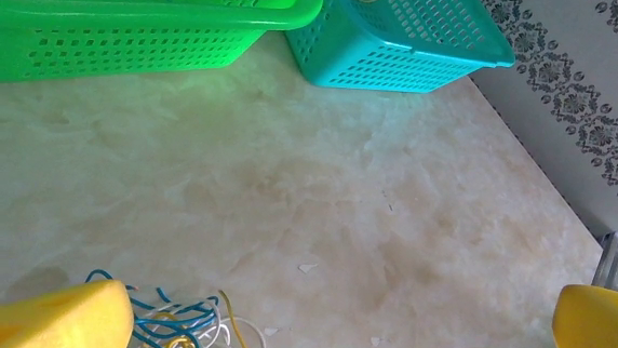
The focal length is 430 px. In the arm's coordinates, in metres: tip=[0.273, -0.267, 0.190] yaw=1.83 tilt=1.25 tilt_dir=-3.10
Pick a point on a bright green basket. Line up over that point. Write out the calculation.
Bright green basket: at (82, 13)
Spot straight below the gripper: below the picture
Error right in the picture ≈ -0.093 m
Error up in the picture ≈ 0.135 m
Picture right, in the arm's axes = (cos(yaw), sin(yaw)) = (cos(1.83), sin(1.83)) = (-0.256, 0.967)
Picture up, in the arm's axes = (-sin(yaw), cos(yaw)) = (-0.967, -0.256)
Move = error right × picture right + error up × picture up = -0.093 × (-0.256, 0.967) + 0.135 × (-0.967, -0.256) = (-0.107, -0.124) m
Target = tip + move = (0.273, -0.267) + (-0.107, -0.124) = (0.166, -0.391) m
Length of the move = √((-0.107)² + (-0.124)²) = 0.164 m
Already lined up (within 0.02 m)? 0.164 ≥ 0.02, so no
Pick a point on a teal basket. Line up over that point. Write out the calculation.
Teal basket: at (387, 35)
Spot straight below the gripper: below the picture
Error right in the picture ≈ 0.082 m
Error up in the picture ≈ 0.249 m
Picture right, in the arm's axes = (cos(yaw), sin(yaw)) = (cos(1.83), sin(1.83)) = (-0.256, 0.967)
Picture up, in the arm's axes = (-sin(yaw), cos(yaw)) = (-0.967, -0.256)
Move = error right × picture right + error up × picture up = 0.082 × (-0.256, 0.967) + 0.249 × (-0.967, -0.256) = (-0.262, 0.016) m
Target = tip + move = (0.273, -0.267) + (-0.262, 0.016) = (0.011, -0.251) m
Length of the move = √((-0.262)² + 0.016²) = 0.262 m
Already lined up (within 0.02 m)? 0.262 ≥ 0.02, so no
